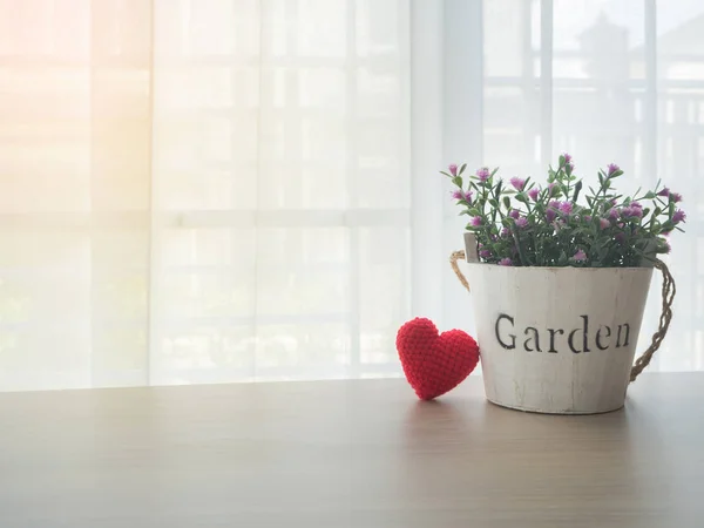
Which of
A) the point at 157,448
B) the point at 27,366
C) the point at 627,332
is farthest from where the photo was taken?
the point at 27,366

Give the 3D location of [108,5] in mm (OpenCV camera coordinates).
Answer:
(-588, -625, 1943)

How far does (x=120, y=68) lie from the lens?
195cm

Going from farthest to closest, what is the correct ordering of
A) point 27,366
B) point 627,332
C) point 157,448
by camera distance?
point 27,366
point 627,332
point 157,448

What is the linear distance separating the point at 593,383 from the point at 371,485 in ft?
1.06

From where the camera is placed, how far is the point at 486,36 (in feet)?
6.82

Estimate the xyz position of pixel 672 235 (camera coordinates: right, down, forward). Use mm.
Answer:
(840, -75, 2107)

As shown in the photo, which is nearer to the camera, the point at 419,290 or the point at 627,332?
the point at 627,332

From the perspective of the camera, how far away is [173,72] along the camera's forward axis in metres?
1.98

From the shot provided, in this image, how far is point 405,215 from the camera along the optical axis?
204cm

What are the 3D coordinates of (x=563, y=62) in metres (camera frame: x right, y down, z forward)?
(0.55, -0.53, 2.11)

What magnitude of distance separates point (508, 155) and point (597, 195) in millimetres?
1360

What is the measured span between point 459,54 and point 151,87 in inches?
30.8

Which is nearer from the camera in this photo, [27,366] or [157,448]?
[157,448]

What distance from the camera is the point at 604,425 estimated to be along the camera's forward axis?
697 mm

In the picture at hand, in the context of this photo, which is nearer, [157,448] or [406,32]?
[157,448]

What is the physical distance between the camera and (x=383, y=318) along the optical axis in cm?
203

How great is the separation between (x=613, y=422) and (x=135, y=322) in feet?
4.80

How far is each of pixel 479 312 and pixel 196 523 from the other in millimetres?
430

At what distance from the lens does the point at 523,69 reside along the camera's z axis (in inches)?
81.9

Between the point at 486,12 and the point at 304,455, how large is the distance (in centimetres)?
173

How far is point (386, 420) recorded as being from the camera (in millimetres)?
712

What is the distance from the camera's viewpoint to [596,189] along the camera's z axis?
2043 mm
